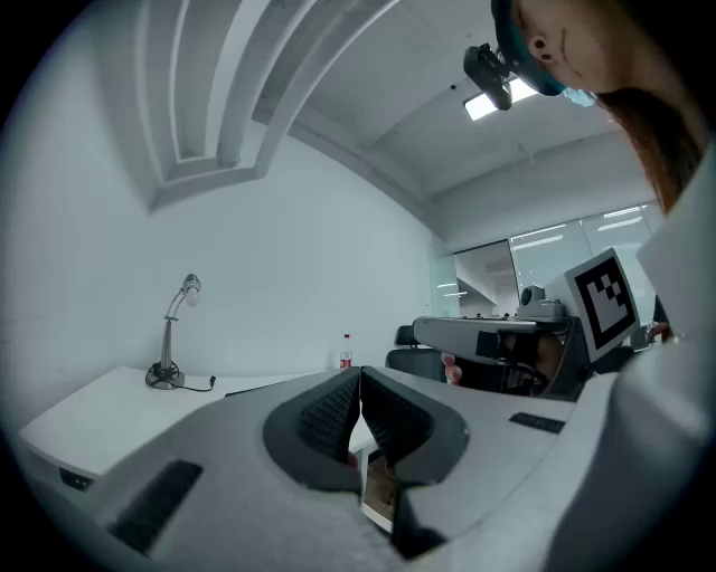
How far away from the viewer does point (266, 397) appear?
6.1 centimetres

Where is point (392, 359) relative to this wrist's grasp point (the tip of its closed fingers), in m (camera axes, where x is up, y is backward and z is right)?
(-0.548, -1.181, 0.261)

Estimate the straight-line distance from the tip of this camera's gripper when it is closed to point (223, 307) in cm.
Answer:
84.3

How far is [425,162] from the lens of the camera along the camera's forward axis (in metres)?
2.14

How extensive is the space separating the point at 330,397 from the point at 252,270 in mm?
880

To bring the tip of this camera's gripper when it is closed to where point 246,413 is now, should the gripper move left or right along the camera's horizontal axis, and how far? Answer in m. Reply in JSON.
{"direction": "left", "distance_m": 0.050}

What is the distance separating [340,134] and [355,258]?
1586mm

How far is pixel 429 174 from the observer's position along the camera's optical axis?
2.35m

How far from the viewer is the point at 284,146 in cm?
96.5

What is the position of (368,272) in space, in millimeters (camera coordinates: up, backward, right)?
(102, -1303, 75)

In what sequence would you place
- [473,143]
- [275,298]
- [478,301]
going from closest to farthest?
[275,298] < [473,143] < [478,301]

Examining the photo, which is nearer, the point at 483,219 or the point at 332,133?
the point at 332,133

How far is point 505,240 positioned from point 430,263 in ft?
4.02

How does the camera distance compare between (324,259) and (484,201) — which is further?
(484,201)

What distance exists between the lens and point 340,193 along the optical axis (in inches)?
48.83

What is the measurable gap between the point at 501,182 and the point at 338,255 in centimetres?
281.7

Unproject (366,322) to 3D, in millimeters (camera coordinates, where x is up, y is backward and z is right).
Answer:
(-272, -1212, 55)

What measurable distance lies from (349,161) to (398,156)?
3.296ft

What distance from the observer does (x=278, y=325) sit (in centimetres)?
81.6

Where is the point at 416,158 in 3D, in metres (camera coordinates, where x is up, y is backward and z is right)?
(1.894, -2.093, 0.858)

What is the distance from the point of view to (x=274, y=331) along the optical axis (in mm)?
801

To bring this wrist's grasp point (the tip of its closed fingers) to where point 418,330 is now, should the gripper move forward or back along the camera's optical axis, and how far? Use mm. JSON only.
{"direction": "forward", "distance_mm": 28}

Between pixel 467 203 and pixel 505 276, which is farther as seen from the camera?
pixel 505 276

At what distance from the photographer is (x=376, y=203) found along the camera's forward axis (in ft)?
4.97

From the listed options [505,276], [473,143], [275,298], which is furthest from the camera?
[505,276]

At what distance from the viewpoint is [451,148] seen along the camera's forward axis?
1.83m

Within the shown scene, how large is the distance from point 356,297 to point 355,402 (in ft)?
3.58
